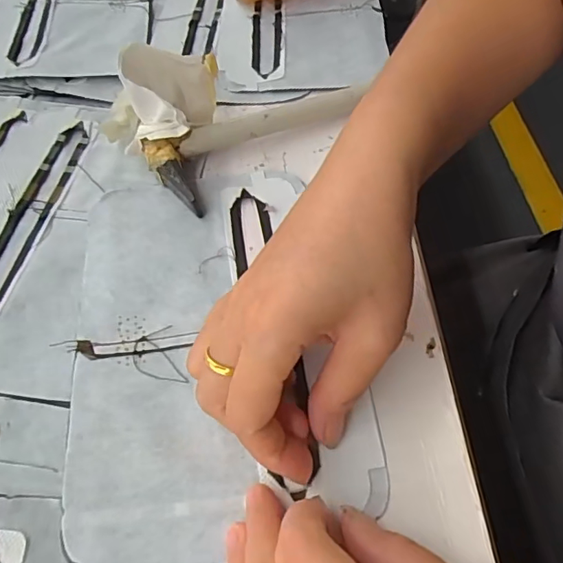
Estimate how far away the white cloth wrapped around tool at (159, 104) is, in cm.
31.9
